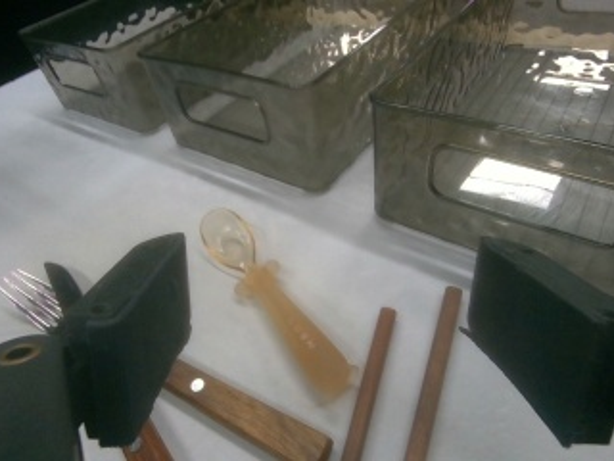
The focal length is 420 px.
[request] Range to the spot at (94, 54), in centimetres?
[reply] about 31.8 centimetres
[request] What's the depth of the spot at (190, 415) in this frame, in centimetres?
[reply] about 18.0 centimetres
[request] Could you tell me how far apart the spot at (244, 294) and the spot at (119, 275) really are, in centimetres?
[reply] about 14.7 centimetres
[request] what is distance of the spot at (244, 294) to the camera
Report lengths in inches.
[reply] about 8.7 inches
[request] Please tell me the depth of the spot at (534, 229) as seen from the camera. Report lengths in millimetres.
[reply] about 191 millimetres
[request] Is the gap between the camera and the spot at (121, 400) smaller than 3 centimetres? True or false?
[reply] false
